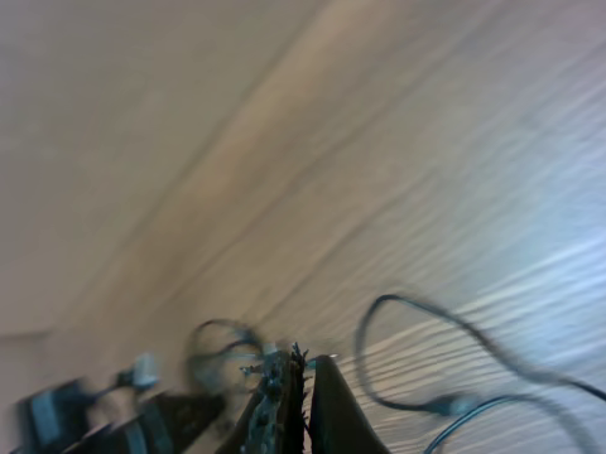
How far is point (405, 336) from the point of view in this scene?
0.389m

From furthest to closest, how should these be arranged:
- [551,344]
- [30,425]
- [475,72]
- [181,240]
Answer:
[181,240]
[30,425]
[475,72]
[551,344]

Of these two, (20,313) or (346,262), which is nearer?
(346,262)

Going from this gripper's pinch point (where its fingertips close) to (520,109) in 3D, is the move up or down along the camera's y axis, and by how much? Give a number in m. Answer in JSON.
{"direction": "up", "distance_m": 0.132}

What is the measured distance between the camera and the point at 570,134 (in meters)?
0.307

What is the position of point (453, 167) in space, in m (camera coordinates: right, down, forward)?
(0.137, -0.054, 0.368)

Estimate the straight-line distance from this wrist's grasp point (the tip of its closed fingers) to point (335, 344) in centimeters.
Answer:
36.4

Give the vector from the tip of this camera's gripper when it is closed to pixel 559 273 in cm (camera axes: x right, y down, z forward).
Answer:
(19.5, 0.1, 21.2)

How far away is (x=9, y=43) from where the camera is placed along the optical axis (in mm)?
418

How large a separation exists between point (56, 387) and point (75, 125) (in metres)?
0.316

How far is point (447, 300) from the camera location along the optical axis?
0.364 metres

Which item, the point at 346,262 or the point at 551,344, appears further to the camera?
the point at 346,262

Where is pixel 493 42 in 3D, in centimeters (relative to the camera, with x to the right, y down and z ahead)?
(16.6, -16.1, 35.0)

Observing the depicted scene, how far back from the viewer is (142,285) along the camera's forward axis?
735mm

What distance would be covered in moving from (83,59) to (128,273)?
1.387 ft

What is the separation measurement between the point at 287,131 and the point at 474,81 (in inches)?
9.07

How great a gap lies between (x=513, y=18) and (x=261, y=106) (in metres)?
0.313

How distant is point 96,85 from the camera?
489 millimetres

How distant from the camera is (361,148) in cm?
43.6

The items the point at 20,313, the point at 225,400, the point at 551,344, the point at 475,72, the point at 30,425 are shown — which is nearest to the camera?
the point at 551,344

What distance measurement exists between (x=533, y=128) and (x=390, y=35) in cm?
17.9

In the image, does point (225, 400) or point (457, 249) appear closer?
point (457, 249)

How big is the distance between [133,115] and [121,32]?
12.0 centimetres

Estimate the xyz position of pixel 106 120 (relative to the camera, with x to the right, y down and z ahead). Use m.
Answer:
(-0.256, -0.140, 0.538)

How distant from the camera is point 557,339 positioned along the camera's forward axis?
1.003ft

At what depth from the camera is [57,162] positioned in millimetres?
569

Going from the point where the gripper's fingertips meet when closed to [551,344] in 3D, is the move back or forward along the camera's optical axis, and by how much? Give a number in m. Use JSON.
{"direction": "forward", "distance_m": 0.213}
